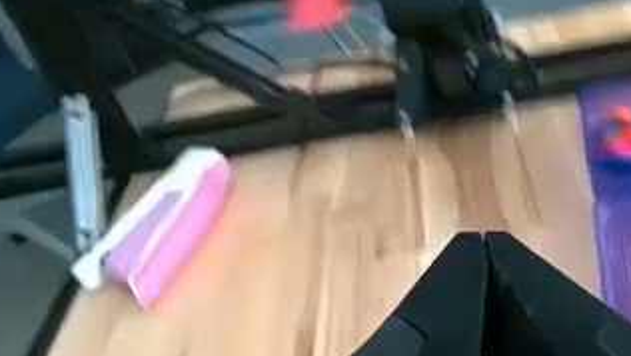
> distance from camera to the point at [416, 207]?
579 millimeters
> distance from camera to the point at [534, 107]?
639 millimeters
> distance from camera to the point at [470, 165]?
600 millimeters
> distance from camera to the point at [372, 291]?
518 millimeters
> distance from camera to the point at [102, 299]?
606 millimeters
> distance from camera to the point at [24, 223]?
2118 millimeters
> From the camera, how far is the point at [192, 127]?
753 millimeters
